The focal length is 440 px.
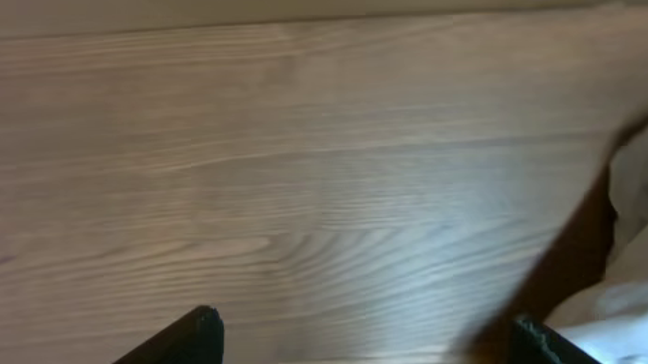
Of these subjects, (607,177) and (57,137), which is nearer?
(607,177)

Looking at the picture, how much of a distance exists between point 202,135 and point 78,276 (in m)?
0.186

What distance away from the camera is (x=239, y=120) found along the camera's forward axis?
1.646 feet

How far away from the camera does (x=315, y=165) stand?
1.584ft

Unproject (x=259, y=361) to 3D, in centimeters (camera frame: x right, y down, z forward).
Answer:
(-6.0, 17.3, 43.5)

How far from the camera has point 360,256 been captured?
454 millimetres

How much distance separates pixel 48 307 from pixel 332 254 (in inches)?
11.12

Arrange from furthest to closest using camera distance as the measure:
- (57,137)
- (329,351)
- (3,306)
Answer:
1. (57,137)
2. (3,306)
3. (329,351)

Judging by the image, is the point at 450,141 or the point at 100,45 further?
the point at 100,45

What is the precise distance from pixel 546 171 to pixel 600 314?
6.66 inches

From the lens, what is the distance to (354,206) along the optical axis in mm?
468

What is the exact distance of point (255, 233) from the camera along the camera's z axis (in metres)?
0.468

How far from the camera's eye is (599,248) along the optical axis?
1.443 ft

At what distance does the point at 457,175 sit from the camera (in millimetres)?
470

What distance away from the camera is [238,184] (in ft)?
1.584

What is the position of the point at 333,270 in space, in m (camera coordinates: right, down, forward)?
(0.011, 0.090, 0.453)

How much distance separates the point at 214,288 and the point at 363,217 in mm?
165

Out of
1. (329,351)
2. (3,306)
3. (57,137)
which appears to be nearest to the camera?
(329,351)

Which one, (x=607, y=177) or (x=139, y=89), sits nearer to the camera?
(x=607, y=177)

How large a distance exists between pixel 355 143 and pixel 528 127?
7.75 inches

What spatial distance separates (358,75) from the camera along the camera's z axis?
0.508m

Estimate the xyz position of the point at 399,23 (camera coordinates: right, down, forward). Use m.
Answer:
(0.091, -0.190, 0.523)

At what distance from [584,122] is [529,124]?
0.211 ft
